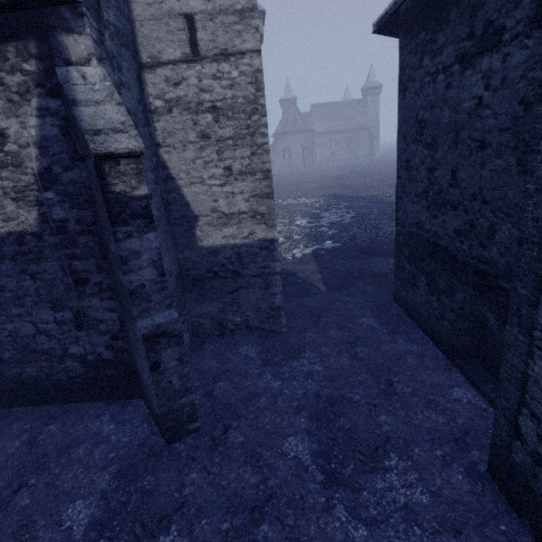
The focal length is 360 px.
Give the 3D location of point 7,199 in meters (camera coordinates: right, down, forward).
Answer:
(-4.55, -1.23, 6.14)

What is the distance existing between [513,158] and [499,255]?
4.72 ft

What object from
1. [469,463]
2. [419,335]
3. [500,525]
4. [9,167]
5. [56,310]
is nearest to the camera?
[500,525]

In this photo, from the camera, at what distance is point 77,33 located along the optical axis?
17.7 feet

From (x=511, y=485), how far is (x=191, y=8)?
961 centimetres

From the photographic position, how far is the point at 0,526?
4.97m

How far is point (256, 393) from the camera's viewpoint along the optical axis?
7.31 m

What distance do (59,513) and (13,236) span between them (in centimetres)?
456

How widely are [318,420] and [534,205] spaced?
4630mm

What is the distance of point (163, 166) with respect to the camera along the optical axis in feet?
27.3

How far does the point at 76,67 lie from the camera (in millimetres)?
5309

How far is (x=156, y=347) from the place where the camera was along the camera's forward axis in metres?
5.59

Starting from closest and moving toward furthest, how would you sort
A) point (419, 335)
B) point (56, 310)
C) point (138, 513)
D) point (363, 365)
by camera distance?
point (138, 513), point (56, 310), point (363, 365), point (419, 335)

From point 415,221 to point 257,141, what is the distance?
163 inches

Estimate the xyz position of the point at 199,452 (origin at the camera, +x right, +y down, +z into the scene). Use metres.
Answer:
(-1.20, 3.02, 5.97)

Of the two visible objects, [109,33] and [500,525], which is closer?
[500,525]

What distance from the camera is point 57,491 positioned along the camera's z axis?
5.45 meters

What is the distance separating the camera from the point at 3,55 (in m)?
5.46

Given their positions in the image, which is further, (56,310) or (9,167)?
(56,310)

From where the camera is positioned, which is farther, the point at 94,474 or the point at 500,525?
the point at 94,474

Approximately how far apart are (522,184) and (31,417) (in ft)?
31.1

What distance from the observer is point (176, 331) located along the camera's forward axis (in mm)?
5724

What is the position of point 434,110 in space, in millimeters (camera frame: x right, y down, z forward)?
(3205, -3147, 7302)
